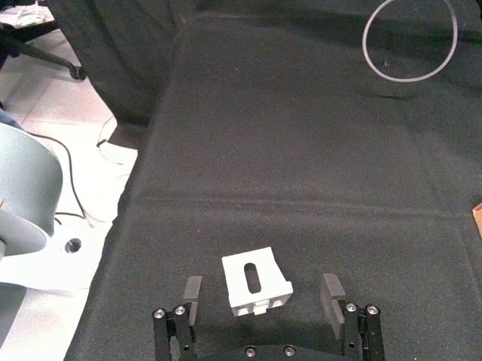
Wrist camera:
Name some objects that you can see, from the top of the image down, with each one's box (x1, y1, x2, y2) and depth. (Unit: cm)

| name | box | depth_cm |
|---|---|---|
| gray chair | [0, 123, 63, 346] | 24.6 |
| white plastic bracket | [222, 247, 293, 317] | 16.0 |

